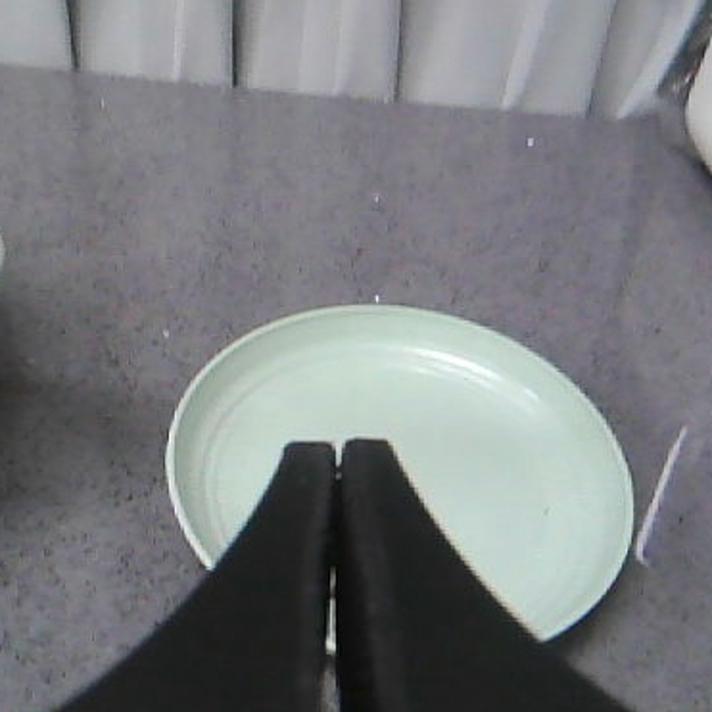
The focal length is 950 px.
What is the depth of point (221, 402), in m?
0.45
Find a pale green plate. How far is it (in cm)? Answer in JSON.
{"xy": [515, 461], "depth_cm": 44.4}
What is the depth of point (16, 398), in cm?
46.5
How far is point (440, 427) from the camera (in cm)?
46.1
